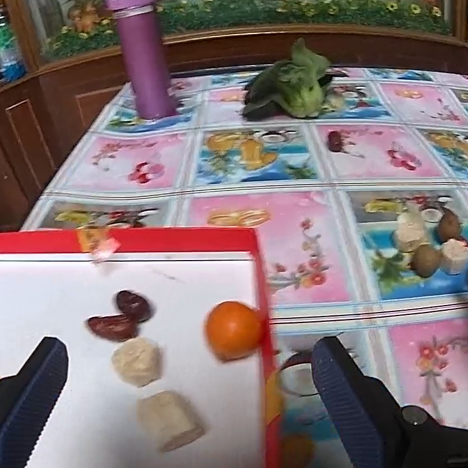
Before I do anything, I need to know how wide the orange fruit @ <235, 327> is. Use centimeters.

3.2

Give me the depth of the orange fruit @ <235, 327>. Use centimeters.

18.6

